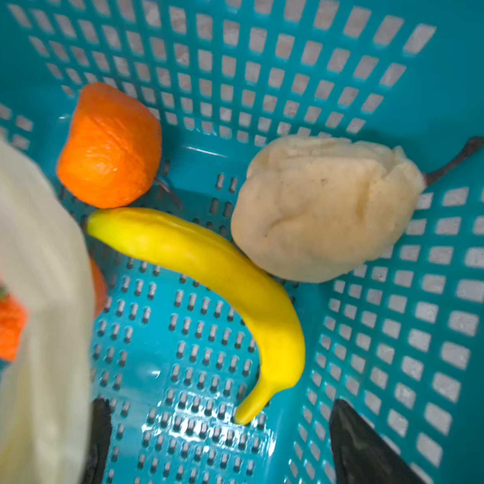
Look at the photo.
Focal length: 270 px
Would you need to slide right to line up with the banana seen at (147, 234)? no
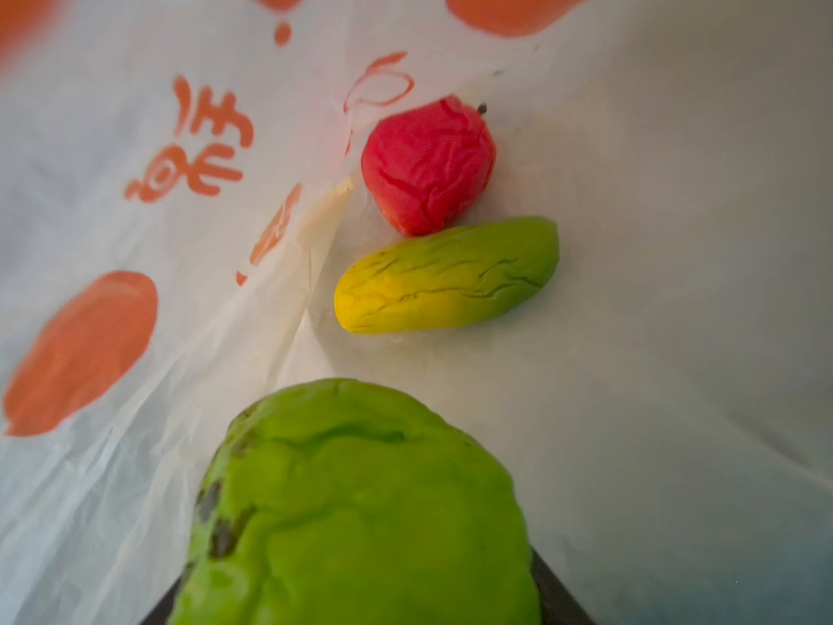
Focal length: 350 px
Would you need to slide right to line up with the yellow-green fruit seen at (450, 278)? yes
